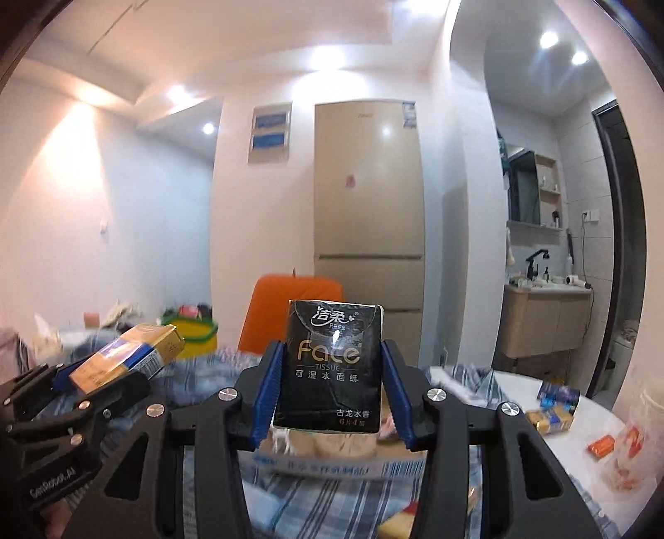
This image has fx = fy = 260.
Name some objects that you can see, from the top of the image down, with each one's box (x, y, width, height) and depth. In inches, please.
beige refrigerator: [314, 100, 111, 265]; 44.6 in
orange chair: [238, 275, 106, 79]; 32.8 in
yellow plastic bin: [161, 316, 57, 43]; 21.4 in

